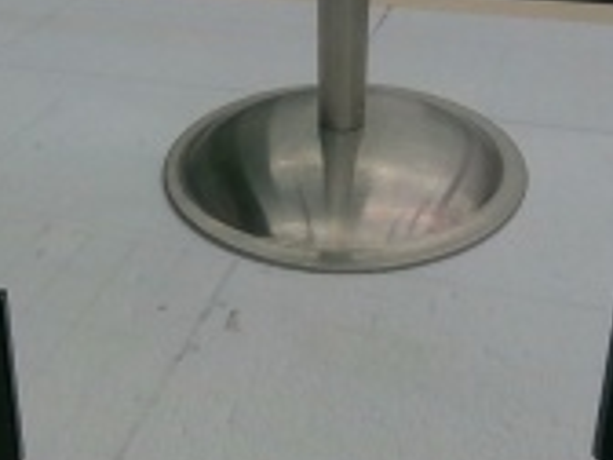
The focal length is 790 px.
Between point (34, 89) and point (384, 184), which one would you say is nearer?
point (384, 184)

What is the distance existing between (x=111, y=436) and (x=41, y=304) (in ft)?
0.221

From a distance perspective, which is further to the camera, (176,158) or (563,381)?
(176,158)

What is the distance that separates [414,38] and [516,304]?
8.81 inches

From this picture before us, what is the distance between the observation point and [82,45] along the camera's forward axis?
1.478 ft

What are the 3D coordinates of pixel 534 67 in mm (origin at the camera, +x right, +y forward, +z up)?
(111, 413, 79)

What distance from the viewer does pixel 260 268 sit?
280 millimetres

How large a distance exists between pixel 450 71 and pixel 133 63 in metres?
0.164

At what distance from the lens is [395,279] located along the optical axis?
0.274 metres

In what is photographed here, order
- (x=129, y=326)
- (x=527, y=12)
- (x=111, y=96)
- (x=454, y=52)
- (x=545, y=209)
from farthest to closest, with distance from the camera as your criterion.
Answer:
(x=527, y=12)
(x=454, y=52)
(x=111, y=96)
(x=545, y=209)
(x=129, y=326)

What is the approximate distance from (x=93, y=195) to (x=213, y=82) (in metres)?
0.113

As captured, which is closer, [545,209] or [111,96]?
[545,209]

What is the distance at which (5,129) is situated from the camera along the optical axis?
1.209 ft

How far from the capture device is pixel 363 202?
0.303m

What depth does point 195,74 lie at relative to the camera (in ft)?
1.355

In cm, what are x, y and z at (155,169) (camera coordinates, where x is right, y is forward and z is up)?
(-6.5, 33.5, 2.5)

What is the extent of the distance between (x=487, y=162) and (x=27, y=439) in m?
0.205

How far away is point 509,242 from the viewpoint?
291 mm

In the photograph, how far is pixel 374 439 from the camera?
21.6cm

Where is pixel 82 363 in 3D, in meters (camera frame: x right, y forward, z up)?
(-0.070, 0.240, -0.042)

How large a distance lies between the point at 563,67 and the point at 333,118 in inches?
5.89

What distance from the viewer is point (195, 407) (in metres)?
0.225

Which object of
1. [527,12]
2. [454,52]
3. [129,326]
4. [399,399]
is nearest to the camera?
[399,399]
